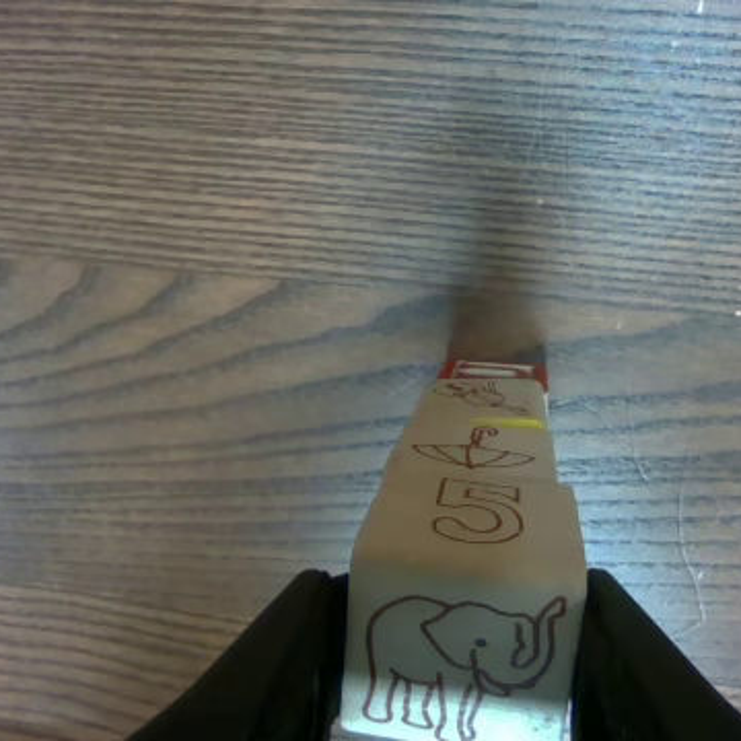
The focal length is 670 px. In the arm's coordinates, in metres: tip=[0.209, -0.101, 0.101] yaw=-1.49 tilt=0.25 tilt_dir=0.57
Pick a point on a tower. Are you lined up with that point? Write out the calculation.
Tower: pixel (474, 495)
Where the gripper would land: (433, 607)
Error right in the image ≈ 0.005 m
Error up in the image ≈ 0.011 m
Image right, in the arm's axes = (cos(yaw), sin(yaw)) = (cos(-1.49), sin(-1.49)) = (0.081, -0.997)
Image up, in the arm's axes = (-sin(yaw), cos(yaw)) = (0.997, 0.081)
Move = error right × image right + error up × image up = 0.005 × (0.081, -0.997) + 0.011 × (0.997, 0.081) = (0.011, -0.004) m
Target = tip + move = (0.209, -0.101) + (0.011, -0.004) = (0.220, -0.105) m
Distance to move = √(0.011² + (-0.004)²) = 0.012 m
Lined up (within 0.02 m)? 0.012 < 0.02, so yes
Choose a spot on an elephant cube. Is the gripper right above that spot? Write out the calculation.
Elephant cube: pixel (457, 649)
Where the gripper would land: (433, 607)
Error right in the image ≈ 0.005 m
Error up in the image ≈ 0.001 m
Image right, in the arm's axes = (cos(yaw), sin(yaw)) = (cos(-1.49), sin(-1.49)) = (0.081, -0.997)
Image up, in the arm's axes = (-sin(yaw), cos(yaw)) = (0.997, 0.081)
Move = error right × image right + error up × image up = 0.005 × (0.081, -0.997) + 0.001 × (0.997, 0.081) = (0.001, -0.005) m
Target = tip + move = (0.209, -0.101) + (0.001, -0.005) = (0.210, -0.106) m
Distance to move = √(0.001² + (-0.005)²) = 0.005 m
Lined up (within 0.02 m)? 0.005 < 0.02, so yes
